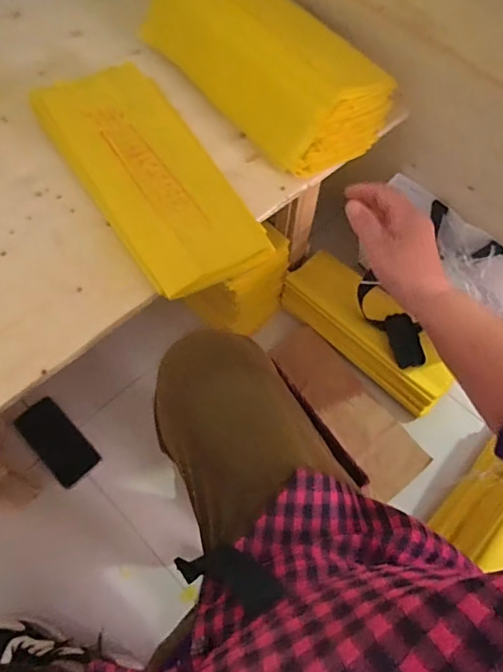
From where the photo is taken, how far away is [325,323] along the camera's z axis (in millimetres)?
966

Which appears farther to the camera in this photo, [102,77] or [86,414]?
[86,414]

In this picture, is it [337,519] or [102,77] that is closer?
[337,519]

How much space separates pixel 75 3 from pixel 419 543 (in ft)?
3.214

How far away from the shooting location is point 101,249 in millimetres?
589

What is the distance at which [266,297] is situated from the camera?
982mm

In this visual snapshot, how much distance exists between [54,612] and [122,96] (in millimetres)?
769

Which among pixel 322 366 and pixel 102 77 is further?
pixel 322 366

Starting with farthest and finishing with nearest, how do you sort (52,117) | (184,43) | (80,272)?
(184,43) → (52,117) → (80,272)

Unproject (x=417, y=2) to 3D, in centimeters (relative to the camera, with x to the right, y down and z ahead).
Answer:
(20.4, -40.8, 59.6)

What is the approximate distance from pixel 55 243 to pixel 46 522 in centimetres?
48.8

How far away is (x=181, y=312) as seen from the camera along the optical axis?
978 mm

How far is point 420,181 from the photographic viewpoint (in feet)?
2.851

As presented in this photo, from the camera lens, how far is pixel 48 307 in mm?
553

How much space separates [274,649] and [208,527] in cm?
26.3

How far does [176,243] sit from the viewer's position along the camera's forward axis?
1.792 feet

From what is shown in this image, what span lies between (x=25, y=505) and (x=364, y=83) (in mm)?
826

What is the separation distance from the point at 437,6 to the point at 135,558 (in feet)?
2.922

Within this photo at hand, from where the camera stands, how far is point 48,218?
2.018 feet

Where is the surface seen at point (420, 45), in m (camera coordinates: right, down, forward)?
(0.226, -0.387, 0.647)

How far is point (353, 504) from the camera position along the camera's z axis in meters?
0.434

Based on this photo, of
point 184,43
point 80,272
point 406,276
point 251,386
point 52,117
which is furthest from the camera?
point 184,43

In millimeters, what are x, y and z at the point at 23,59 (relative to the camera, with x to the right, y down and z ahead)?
(-357, -433, 771)
